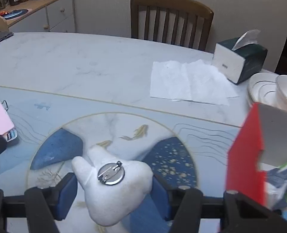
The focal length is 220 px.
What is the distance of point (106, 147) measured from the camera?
1.104ft

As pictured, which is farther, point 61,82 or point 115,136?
point 61,82

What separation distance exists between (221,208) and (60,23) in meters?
1.227

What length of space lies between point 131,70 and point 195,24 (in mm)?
776

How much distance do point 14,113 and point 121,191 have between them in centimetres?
34.4

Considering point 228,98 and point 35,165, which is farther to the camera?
point 228,98

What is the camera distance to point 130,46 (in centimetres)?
59.7

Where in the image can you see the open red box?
(243, 157)

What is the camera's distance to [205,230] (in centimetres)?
24.8

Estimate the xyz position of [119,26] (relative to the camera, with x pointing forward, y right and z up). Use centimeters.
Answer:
(125.8, -13.2, 54.2)

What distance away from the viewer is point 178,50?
0.597 m

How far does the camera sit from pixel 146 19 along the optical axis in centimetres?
118.6

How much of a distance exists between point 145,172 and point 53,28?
1.114m

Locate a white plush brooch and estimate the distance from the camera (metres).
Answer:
[116,187], 0.128 metres

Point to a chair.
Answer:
[171, 3]

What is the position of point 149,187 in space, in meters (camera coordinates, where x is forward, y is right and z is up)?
(0.136, 0.004, -0.044)

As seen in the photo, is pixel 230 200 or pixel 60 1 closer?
pixel 230 200

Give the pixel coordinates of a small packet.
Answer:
(10,135)

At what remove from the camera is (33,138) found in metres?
0.335

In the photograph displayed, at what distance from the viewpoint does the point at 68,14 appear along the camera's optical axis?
1.146m

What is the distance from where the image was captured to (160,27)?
120.5 cm

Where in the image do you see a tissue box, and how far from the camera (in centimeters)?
[238, 60], 46.5 centimeters
